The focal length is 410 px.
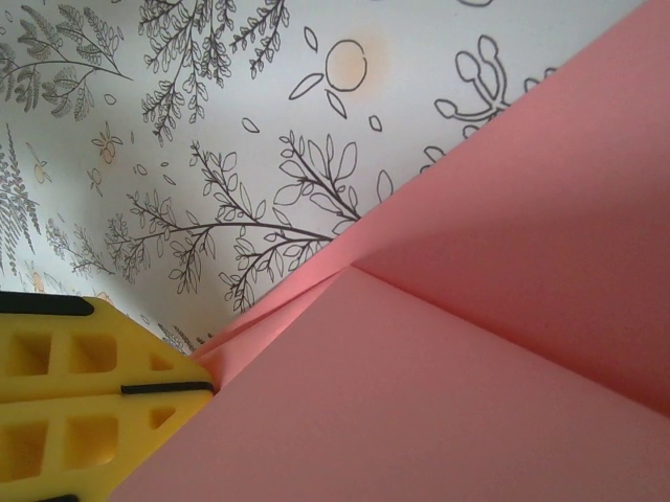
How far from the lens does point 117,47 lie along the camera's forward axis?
0.113 metres

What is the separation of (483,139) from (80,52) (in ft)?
0.422

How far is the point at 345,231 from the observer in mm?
82

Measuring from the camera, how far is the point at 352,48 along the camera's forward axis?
72 mm

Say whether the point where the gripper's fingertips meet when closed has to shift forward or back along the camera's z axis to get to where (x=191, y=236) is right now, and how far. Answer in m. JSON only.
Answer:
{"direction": "forward", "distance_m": 0.022}

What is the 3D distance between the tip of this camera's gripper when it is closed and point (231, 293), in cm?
4.2

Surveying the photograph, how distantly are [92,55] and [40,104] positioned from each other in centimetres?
4.8

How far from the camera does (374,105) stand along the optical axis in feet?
0.236

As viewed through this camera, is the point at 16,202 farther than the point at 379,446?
Yes

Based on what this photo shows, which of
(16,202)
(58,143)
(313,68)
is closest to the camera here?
(313,68)

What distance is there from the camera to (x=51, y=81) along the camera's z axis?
0.142 m

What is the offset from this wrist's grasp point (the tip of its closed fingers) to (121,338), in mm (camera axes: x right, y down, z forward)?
(-55, -14, 8)

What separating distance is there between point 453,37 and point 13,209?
0.751 feet

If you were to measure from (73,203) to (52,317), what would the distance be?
78mm

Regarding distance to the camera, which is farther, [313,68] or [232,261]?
[232,261]

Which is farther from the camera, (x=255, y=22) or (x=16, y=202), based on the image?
(x=16, y=202)

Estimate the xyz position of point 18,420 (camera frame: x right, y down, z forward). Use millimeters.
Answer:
(-63, 34, 80)

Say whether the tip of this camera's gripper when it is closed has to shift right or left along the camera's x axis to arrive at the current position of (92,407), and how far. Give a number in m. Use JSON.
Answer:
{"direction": "left", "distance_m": 0.055}

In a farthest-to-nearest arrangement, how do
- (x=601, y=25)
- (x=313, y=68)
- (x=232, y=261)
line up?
(x=232, y=261), (x=313, y=68), (x=601, y=25)

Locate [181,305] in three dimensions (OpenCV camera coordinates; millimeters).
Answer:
(-49, 17, 129)

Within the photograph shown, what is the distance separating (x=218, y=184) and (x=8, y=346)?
58mm

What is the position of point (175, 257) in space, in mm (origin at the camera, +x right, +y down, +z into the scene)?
(-49, 2, 123)

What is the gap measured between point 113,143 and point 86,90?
20mm

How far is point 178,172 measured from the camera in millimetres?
111

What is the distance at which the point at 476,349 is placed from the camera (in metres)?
0.061

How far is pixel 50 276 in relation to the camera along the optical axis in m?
0.195

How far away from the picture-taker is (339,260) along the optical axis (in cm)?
8.4
